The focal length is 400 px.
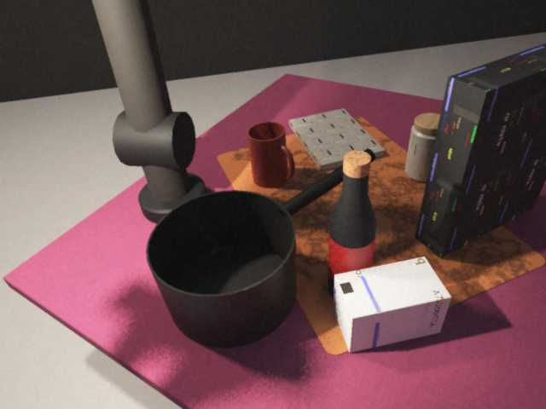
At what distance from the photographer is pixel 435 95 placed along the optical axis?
2.400 m

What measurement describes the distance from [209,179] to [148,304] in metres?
0.318

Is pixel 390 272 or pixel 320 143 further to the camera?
pixel 320 143

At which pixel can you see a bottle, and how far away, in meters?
[351,221], 0.486 meters

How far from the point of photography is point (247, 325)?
516 mm

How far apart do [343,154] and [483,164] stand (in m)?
0.343

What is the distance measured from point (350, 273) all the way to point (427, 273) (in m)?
0.098

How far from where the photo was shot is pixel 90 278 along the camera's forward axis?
0.659 metres

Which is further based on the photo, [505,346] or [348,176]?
[505,346]

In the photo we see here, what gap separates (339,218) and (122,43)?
0.389m

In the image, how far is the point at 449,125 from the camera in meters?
0.521

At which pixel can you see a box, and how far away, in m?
(486, 152), 0.526 m

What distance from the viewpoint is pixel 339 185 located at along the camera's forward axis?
31.30 inches

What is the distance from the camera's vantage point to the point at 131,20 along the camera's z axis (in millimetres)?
557

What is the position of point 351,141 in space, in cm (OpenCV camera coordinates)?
(17.3, -14.0, 88.9)

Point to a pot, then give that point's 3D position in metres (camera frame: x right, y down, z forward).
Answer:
[229, 261], at (-0.070, 0.092, 0.657)

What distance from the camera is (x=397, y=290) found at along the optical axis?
499mm

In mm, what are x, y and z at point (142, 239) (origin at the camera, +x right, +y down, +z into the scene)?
(-233, 62, 721)

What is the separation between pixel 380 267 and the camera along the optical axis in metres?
0.530

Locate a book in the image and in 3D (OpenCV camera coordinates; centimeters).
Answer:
(333, 137), at (13.5, -15.0, 90.6)
